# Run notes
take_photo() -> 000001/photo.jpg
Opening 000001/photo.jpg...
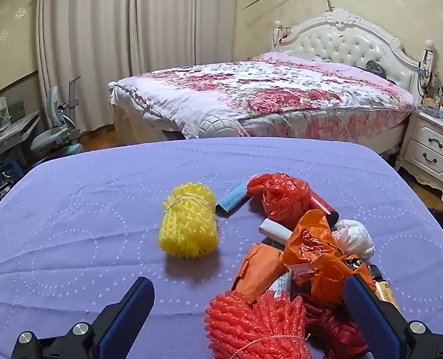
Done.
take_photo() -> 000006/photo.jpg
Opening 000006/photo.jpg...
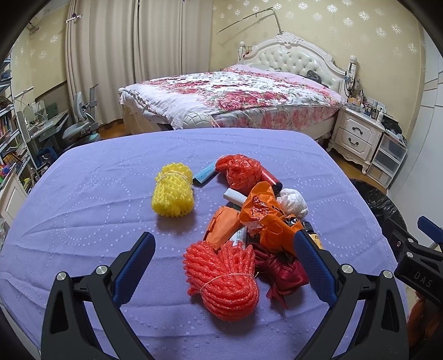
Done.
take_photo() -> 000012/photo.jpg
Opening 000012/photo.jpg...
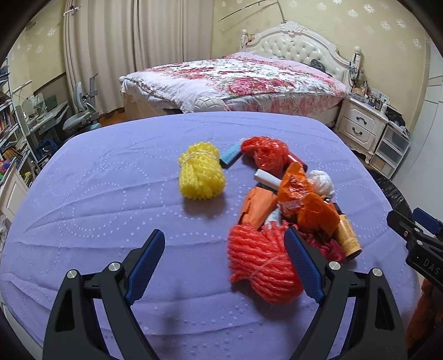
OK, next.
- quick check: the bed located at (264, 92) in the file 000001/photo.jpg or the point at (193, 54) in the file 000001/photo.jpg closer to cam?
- The bed located at (264, 92) in the file 000001/photo.jpg.
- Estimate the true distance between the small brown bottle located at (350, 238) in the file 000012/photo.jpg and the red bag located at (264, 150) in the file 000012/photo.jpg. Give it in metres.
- 0.147 m.
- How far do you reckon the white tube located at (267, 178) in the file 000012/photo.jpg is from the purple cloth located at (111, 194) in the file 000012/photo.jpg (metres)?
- 0.211 m.
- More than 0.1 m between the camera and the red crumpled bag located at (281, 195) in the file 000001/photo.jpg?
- Yes.
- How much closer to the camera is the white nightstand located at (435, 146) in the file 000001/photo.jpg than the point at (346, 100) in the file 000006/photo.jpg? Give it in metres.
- 0.276 m.
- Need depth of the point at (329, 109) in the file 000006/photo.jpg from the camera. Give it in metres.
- 1.121 m.
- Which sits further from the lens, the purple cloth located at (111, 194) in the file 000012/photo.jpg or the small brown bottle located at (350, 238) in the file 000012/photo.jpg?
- The purple cloth.
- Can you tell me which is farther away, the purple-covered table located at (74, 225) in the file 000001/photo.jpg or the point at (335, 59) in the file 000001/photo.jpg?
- The point at (335, 59) in the file 000001/photo.jpg.
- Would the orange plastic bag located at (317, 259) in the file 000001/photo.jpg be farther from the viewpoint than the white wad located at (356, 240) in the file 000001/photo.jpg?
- No.
